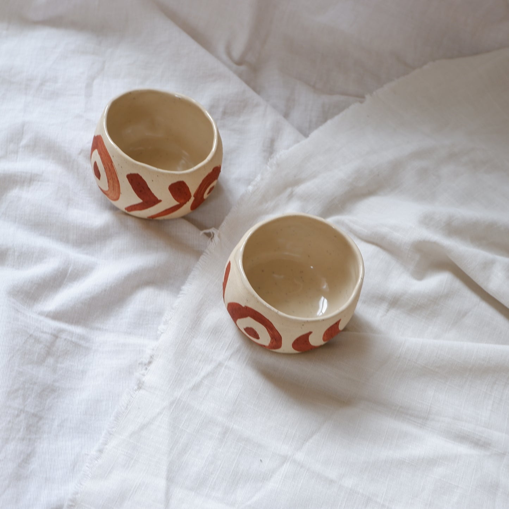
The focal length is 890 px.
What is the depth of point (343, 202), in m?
0.651
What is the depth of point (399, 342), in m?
0.577
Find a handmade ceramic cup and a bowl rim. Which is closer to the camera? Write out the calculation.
Handmade ceramic cup: pixel (293, 283), depth ≈ 61.0 cm
Bowl rim: pixel (294, 317), depth ≈ 53.8 cm
Depths: 53.8 < 61.0
Answer: bowl rim
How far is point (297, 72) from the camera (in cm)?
74.3
